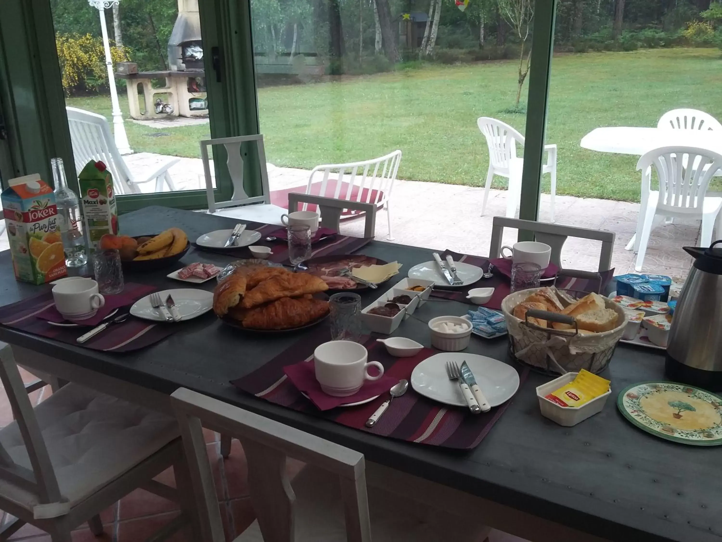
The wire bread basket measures 0.20 metres across.
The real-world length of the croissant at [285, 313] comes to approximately 0.17 metres.
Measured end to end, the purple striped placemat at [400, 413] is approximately 0.45 metres.
